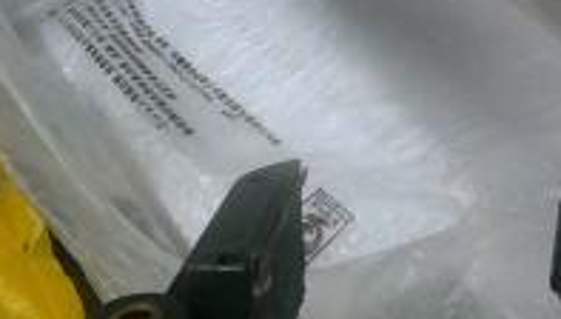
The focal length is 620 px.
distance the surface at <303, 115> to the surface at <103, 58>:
79 millimeters
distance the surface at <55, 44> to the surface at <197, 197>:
93 millimeters
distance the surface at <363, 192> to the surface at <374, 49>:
64 millimeters
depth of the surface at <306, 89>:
223 millimeters
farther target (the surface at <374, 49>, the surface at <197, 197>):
the surface at <374, 49>
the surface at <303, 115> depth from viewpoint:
216 millimeters
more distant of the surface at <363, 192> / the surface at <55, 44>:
the surface at <55, 44>
